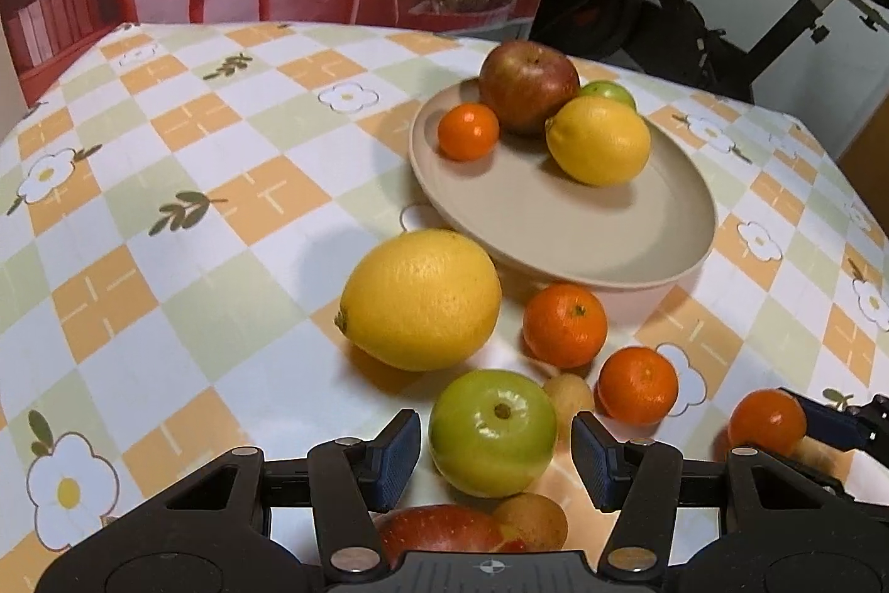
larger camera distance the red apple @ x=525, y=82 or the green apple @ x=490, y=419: the red apple
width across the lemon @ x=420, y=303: 0.058 meters
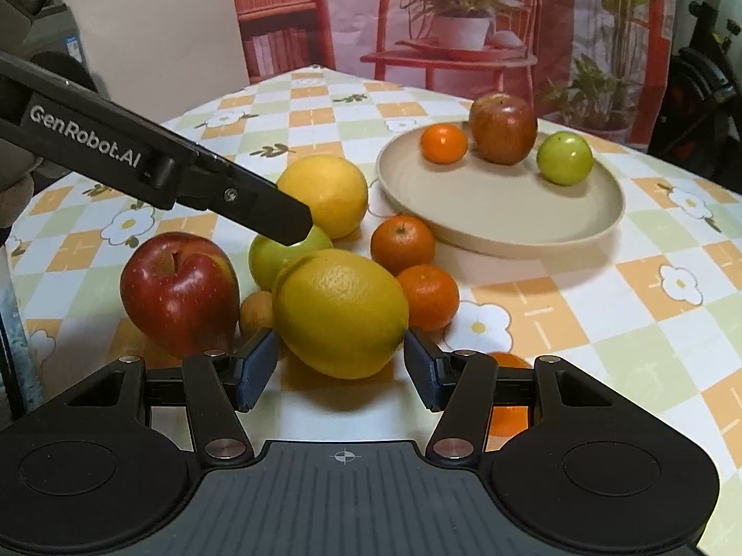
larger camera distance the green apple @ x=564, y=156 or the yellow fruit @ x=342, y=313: the green apple
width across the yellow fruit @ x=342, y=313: 0.053 meters
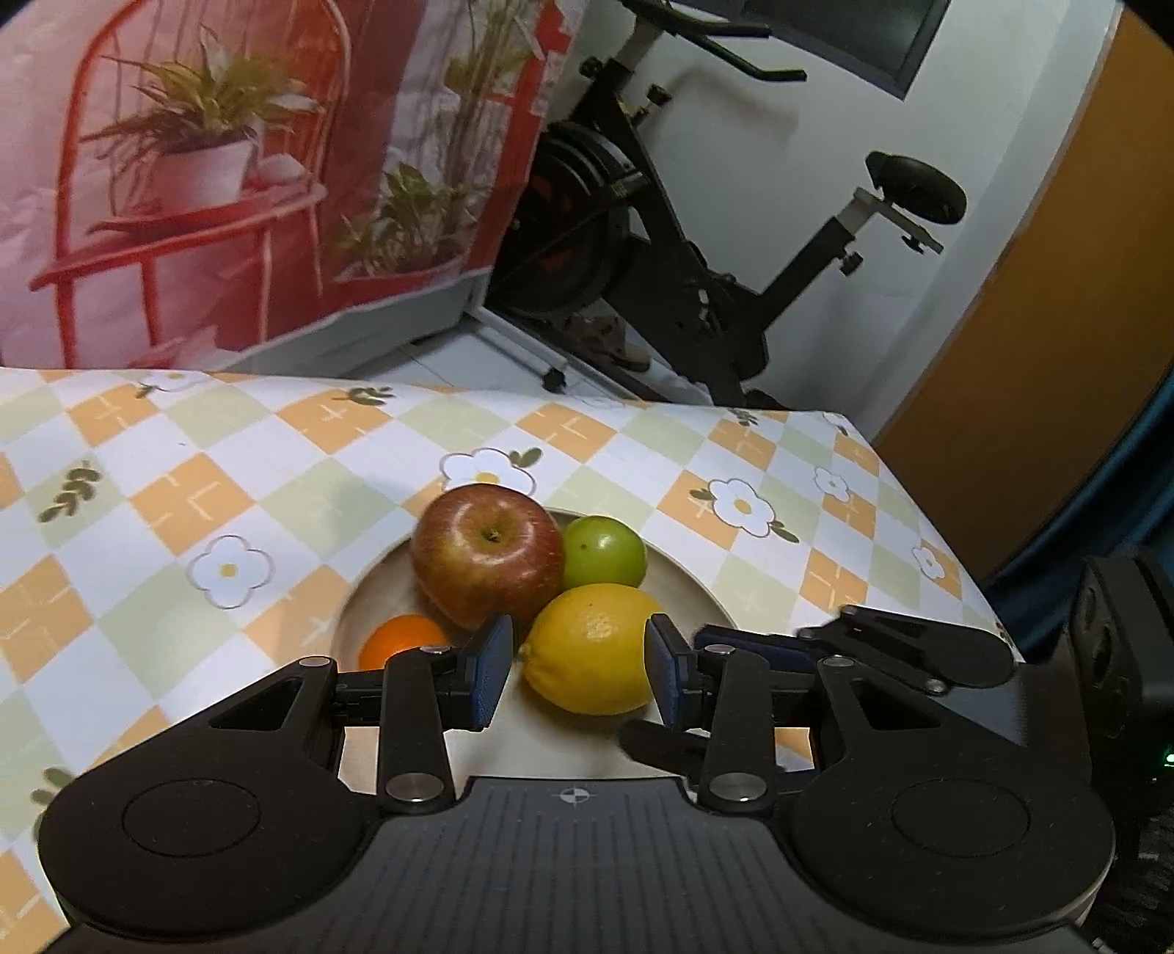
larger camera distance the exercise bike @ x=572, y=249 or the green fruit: the exercise bike
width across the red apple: 0.063 meters
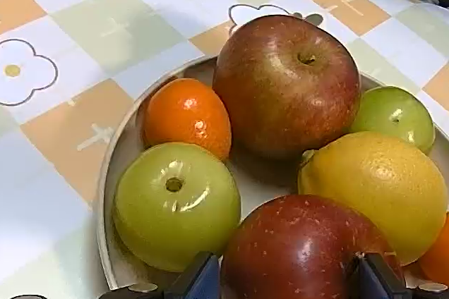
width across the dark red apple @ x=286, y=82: 0.061 meters
